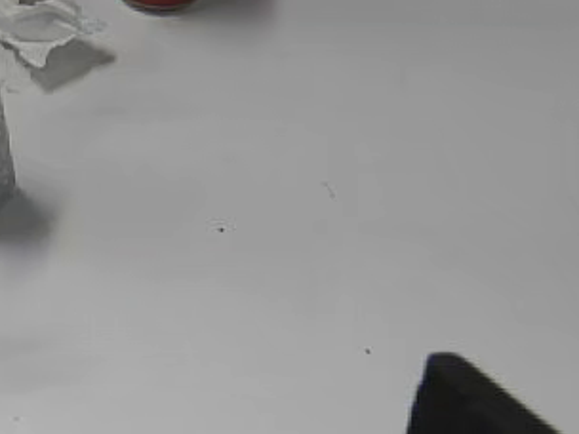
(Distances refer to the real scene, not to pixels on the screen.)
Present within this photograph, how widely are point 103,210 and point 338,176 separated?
0.112 meters

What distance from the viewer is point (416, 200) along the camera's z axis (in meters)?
0.440

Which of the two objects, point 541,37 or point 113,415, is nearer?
point 113,415

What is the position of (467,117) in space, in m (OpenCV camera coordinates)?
(0.087, -0.049, 0.477)

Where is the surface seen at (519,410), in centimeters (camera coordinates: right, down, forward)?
(2.5, 2.1, 10.7)

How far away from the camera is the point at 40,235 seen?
41.4cm

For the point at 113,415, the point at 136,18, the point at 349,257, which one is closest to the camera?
the point at 113,415

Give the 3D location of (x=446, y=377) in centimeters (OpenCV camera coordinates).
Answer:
(1.9, 1.9, 11.4)

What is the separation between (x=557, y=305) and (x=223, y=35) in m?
0.224

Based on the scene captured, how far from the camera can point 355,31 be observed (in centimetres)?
51.5

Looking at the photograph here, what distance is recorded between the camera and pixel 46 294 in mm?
394

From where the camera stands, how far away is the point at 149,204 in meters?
0.429

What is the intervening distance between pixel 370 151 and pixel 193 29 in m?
0.126

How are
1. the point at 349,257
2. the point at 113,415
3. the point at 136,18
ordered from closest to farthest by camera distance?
the point at 113,415, the point at 349,257, the point at 136,18

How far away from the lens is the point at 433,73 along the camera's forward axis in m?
0.497

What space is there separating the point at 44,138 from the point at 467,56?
22.4 centimetres

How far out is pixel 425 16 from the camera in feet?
1.725

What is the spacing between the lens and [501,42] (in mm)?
515

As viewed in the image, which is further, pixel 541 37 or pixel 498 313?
pixel 541 37

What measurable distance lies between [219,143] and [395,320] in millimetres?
126

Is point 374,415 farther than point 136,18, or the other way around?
point 136,18

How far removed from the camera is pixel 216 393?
369mm

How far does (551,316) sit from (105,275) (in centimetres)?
18.8
